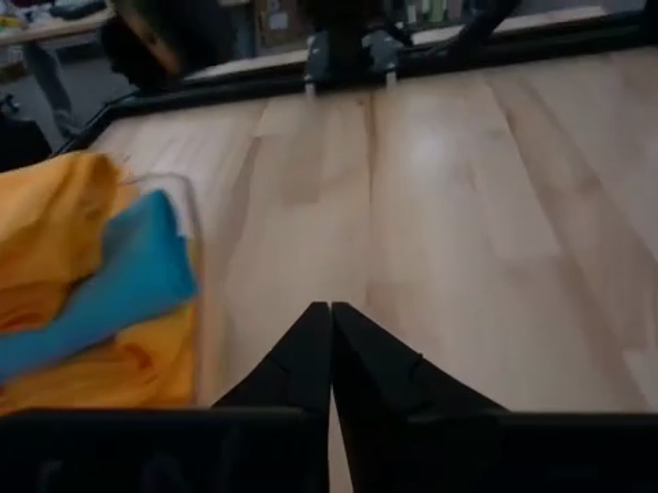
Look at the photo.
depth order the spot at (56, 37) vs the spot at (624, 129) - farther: the spot at (56, 37)
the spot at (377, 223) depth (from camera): 373 millimeters
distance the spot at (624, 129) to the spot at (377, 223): 254 millimeters
